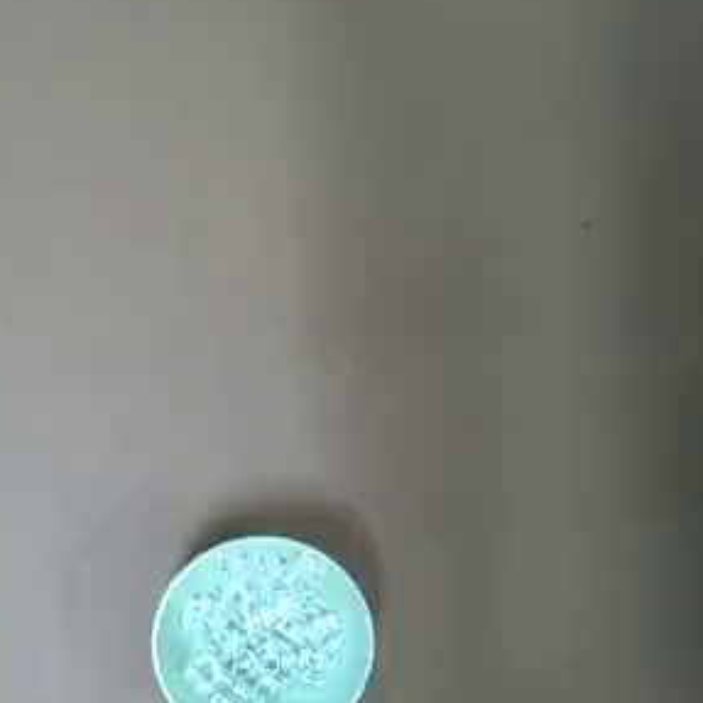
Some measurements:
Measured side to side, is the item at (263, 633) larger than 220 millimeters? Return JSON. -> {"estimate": false}
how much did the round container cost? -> Can't tell the price from a photo.
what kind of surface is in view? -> A plain, mostly empty greyish surface with darker shading toward the right.
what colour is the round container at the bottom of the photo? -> light turquoise / mint green
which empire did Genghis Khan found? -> the Mongol Empire
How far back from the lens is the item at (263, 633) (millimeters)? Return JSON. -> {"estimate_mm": 611}
